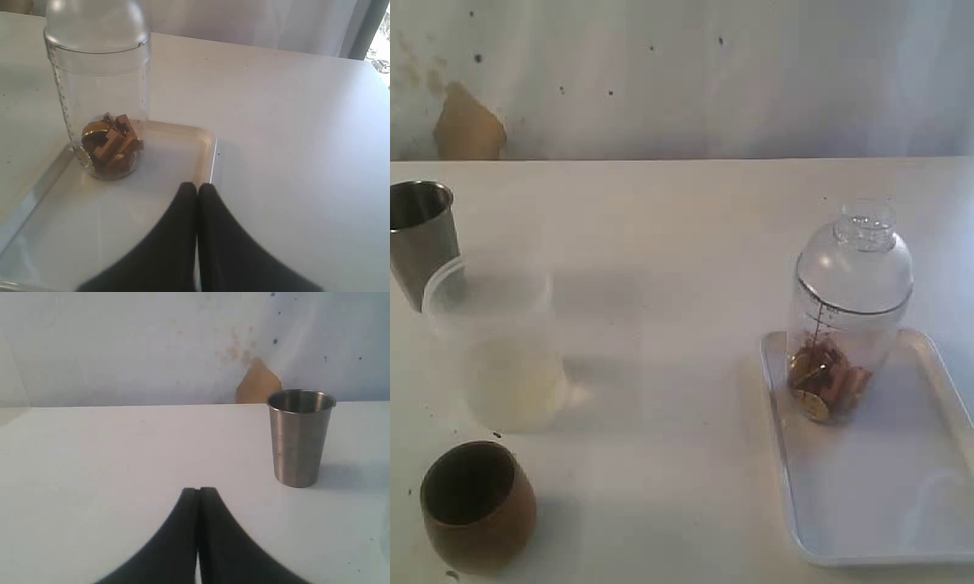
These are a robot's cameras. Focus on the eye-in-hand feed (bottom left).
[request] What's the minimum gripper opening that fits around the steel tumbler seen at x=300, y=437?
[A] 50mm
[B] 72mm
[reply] [B]
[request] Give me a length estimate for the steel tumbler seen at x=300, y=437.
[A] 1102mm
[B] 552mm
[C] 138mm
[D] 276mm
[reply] [C]
